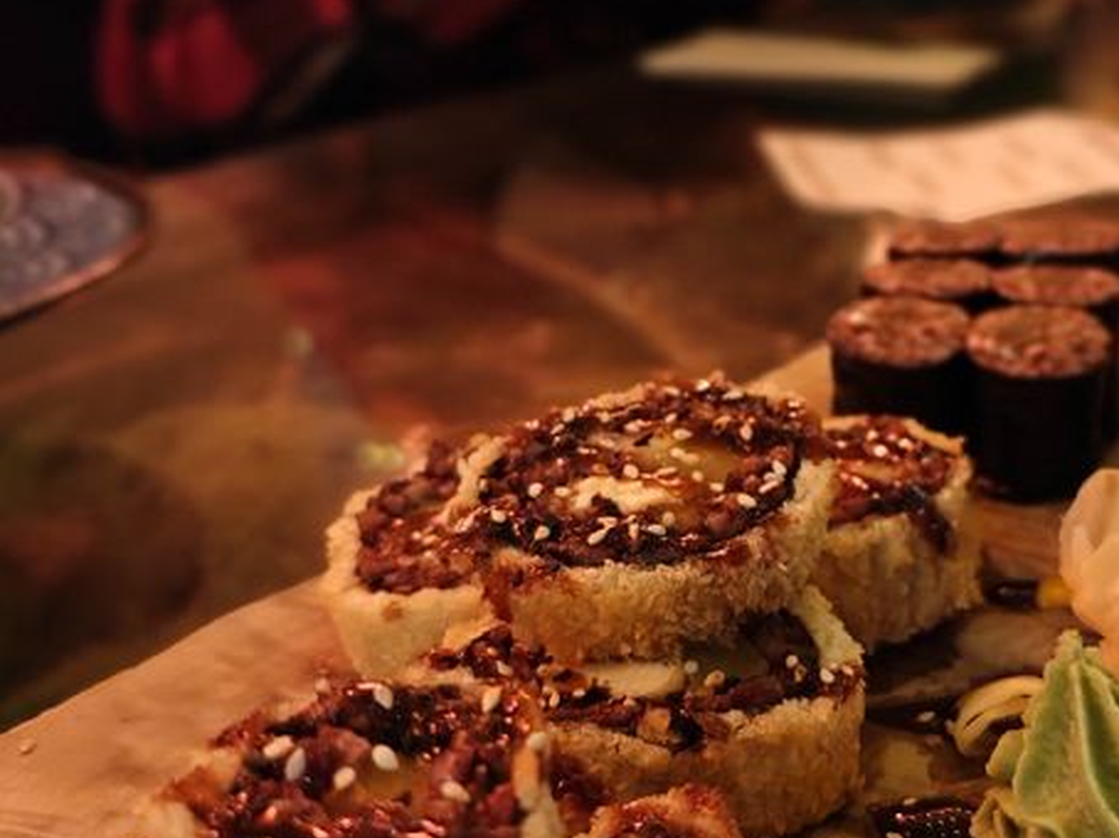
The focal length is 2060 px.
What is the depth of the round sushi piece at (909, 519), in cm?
37.7
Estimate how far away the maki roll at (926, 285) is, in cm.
46.8
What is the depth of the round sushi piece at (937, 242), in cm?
48.9
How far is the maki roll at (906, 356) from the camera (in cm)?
43.5
